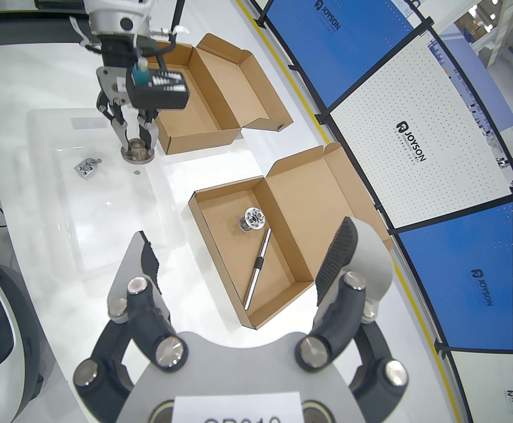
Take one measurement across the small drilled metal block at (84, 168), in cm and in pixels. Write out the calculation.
Real span ≈ 4.6 cm
Opposite edges: (78, 174), (96, 158)
Span in the image = sqrt((96 - 78)^2 + (174 - 158)^2) = 24 px
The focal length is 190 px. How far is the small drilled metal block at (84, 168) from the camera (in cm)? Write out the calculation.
Distance = focal length * real span / span in the image = 190 * 4.6 / 24 = 36.4 cm
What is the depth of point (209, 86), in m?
0.564
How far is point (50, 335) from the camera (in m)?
0.274
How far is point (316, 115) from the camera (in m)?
1.786
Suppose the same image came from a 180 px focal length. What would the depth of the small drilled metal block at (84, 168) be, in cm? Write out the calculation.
Distance = focal length * real span / span in the image = 180 * 4.6 / 24 = 34.5 cm
